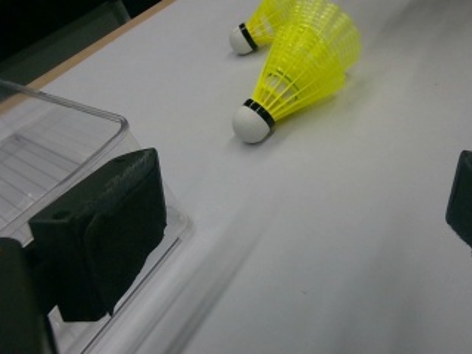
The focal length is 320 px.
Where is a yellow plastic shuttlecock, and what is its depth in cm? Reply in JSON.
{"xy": [316, 46], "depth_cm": 22.1}
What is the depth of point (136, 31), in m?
0.44
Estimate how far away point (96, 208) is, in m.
0.07
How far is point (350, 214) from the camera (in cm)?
17.5
